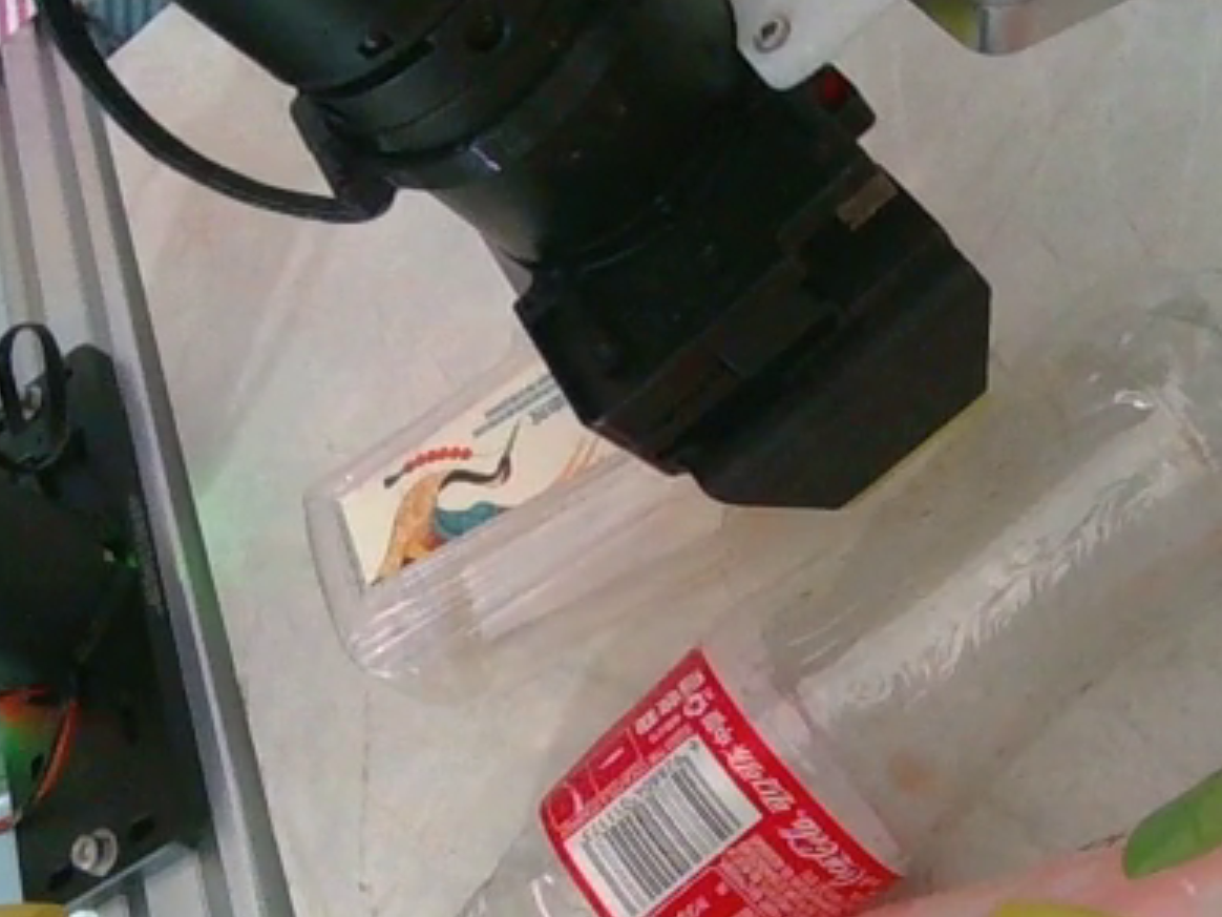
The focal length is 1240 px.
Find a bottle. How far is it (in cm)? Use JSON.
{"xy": [1157, 461], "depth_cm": 21.9}
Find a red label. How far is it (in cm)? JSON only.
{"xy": [700, 849], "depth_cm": 22.3}
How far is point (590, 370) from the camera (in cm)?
20.3
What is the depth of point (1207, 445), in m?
0.218
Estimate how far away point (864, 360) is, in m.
0.200
